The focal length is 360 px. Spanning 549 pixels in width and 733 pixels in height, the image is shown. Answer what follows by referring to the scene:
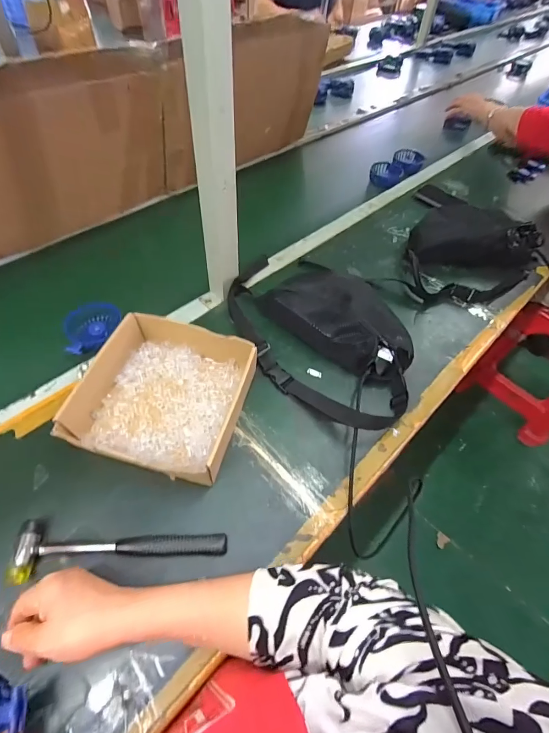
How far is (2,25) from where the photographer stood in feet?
2.487

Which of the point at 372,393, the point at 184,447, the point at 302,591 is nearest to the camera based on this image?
the point at 302,591

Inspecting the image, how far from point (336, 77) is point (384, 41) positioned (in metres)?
0.497

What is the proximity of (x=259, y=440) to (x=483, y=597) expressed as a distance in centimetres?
97.7

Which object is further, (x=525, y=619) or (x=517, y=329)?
(x=517, y=329)

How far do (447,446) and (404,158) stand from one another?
919 millimetres

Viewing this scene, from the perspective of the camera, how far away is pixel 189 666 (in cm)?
37.2

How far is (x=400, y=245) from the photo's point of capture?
78.9cm

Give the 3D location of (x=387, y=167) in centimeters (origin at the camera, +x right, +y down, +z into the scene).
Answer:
(29.9, -52.6, 95.5)

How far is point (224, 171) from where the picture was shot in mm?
497

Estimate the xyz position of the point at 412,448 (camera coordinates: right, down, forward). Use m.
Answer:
(0.456, 0.271, 1.196)

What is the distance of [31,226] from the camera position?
684 millimetres

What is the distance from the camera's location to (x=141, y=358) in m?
0.565

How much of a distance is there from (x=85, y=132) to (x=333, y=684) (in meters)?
0.816

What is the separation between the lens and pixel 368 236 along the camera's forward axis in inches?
31.74

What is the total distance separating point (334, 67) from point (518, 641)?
6.437 ft

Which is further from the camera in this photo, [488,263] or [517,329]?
[517,329]

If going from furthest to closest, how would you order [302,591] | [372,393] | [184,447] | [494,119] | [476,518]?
[476,518] → [494,119] → [372,393] → [184,447] → [302,591]

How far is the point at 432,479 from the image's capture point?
3.935ft

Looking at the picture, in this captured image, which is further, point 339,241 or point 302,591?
point 339,241

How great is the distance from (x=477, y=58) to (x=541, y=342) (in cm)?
150.0

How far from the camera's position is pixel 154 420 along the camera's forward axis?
0.518 meters

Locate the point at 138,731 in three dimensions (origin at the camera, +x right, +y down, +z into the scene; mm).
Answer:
(-128, 343, 340)
